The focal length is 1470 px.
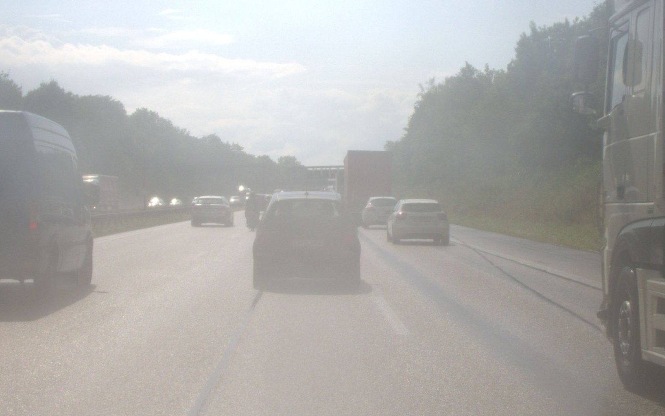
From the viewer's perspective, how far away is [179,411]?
10.2m

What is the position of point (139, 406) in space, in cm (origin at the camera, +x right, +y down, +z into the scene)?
(-137, 139, 1037)

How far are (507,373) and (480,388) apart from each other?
121 centimetres

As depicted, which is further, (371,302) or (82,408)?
(371,302)

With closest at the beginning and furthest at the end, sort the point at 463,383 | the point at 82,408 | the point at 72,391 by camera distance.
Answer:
the point at 82,408, the point at 72,391, the point at 463,383

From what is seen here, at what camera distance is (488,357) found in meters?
13.5

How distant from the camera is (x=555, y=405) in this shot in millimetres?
10920

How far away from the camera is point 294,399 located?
34.8 ft

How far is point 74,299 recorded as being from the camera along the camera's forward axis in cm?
2036

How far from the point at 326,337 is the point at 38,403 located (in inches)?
216

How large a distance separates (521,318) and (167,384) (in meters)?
7.46

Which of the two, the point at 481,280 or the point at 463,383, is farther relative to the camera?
the point at 481,280

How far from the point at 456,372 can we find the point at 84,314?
7.07m

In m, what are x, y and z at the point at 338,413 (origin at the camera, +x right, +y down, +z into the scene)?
(0.04, 1.42, 10.22)

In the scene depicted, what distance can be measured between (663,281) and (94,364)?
505 centimetres

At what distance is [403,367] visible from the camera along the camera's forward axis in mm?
12835

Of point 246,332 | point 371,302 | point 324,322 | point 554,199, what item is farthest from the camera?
point 554,199

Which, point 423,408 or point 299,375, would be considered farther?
point 299,375

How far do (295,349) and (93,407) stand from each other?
4.00m

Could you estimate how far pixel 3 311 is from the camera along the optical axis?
1843 cm

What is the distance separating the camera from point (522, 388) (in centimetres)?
1130

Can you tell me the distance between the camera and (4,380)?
457 inches

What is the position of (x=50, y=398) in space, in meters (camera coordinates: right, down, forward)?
(-2.03, 1.36, 10.59)
